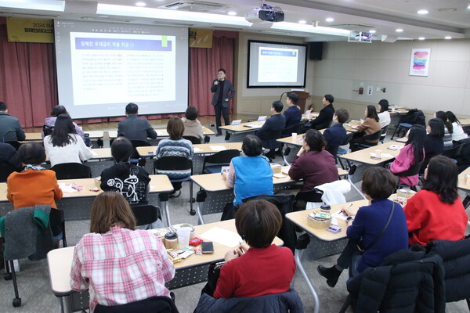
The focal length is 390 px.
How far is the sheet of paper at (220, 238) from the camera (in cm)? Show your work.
Edges: (204, 232), (242, 242)
Actual size ~ 26.1 cm
Apparent size = sqrt((242 - 204)**2 + (242 - 232)**2) = 39 px
Depth = focal length * actual size / apparent size = 390 * 26.1 / 39 = 261.0 cm
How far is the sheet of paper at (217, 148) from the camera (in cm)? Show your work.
Edges: (210, 148), (226, 148)
Actual size ~ 22.4 cm
Apparent size = 226 - 210 = 16 px
Depth = focal length * actual size / apparent size = 390 * 22.4 / 16 = 546.0 cm
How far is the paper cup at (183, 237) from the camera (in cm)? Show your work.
Edges: (183, 226), (183, 248)
Actual size ~ 13.8 cm
Apparent size = 248 - 226 = 22 px
Depth = focal length * actual size / apparent size = 390 * 13.8 / 22 = 244.6 cm
